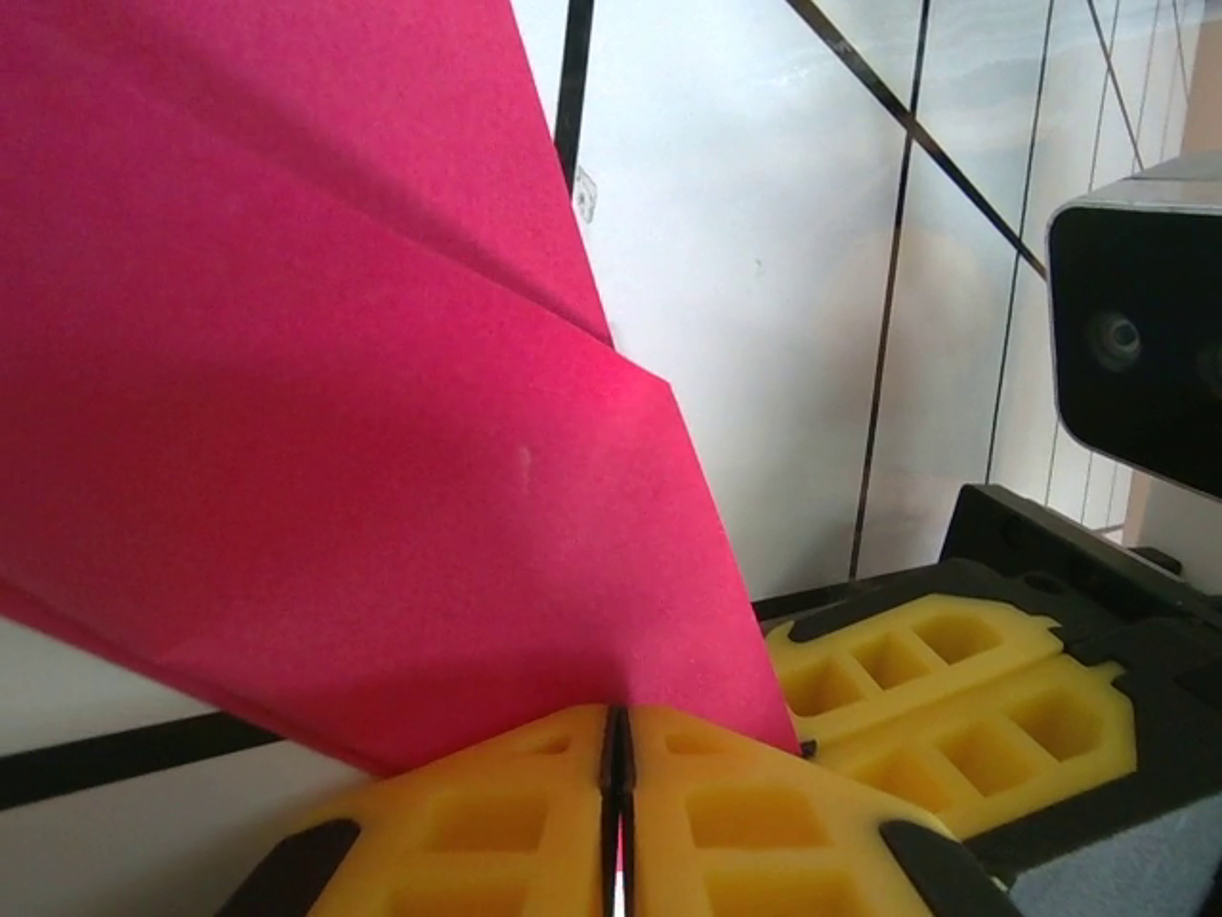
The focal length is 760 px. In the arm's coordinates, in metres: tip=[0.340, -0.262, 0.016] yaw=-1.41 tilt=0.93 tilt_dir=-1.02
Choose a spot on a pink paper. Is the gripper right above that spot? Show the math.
Pink paper: at (329, 486)
Spot straight below the gripper: (575, 720)
Gap right in the picture: about -0.033 m
Gap up in the picture: about 0.036 m
Picture right, in the arm's axes = (cos(yaw), sin(yaw)) = (cos(-1.41), sin(-1.41)) = (0.160, -0.987)
Picture up, in the arm's axes = (-sin(yaw), cos(yaw)) = (0.987, 0.160)
Move = gap right * picture right + gap up * picture up = -0.033 * (0.160, -0.987) + 0.036 * (0.987, 0.160) = (0.030, 0.038) m
Target = tip + move = (0.340, -0.262) + (0.030, 0.038) = (0.370, -0.224) m
Length of the move = sqrt(0.030^2 + 0.038^2) = 0.048 m
Lined up (within 0.02 m)? 0.048 >= 0.02, so no
